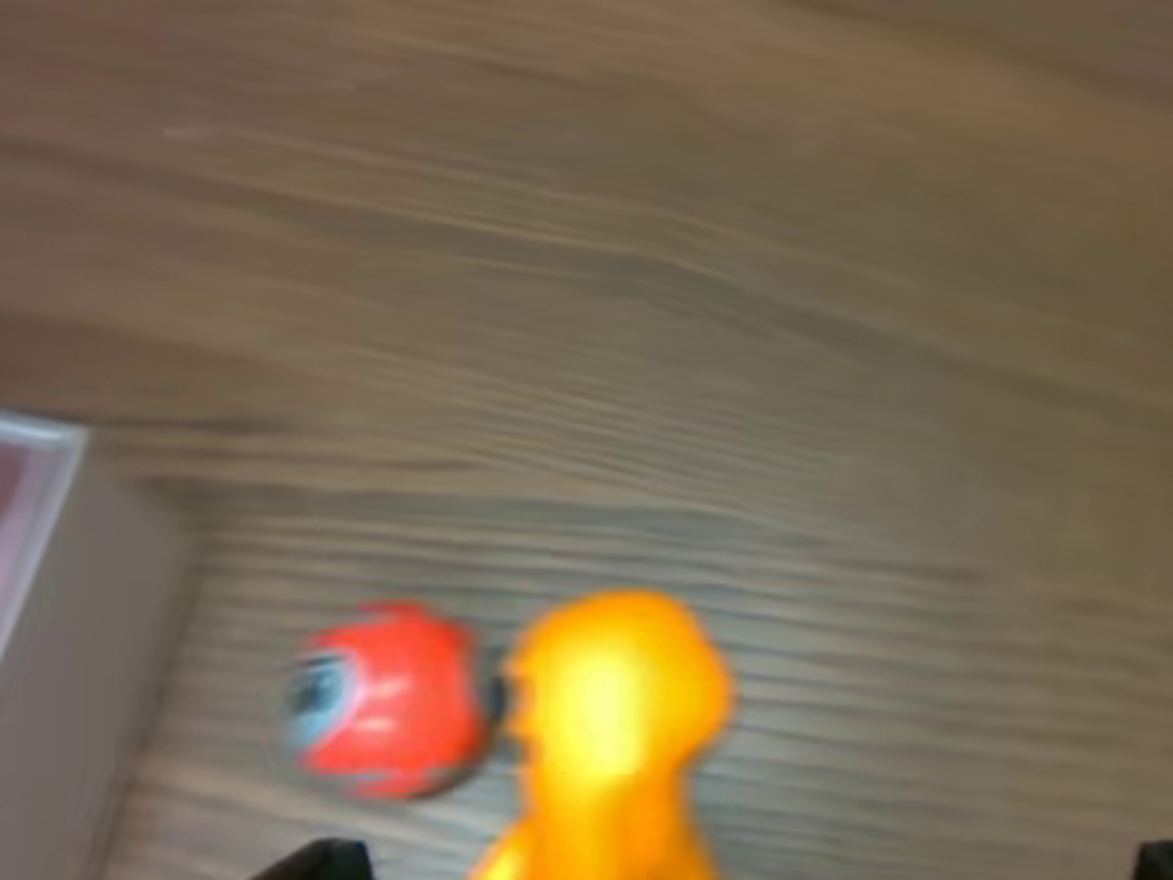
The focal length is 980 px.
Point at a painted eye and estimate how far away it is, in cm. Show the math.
Position in the image: (324, 678)
Opposite edges: (320, 657), (320, 739)
Size in pixels = 739 - 657 = 82 px
True size ~ 2.3 cm
Distance = focal length * true size / size in pixels = 980 * 2.3 / 82 = 27.5 cm
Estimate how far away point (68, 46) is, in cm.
39.0
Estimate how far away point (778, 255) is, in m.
0.404
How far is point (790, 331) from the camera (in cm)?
39.4
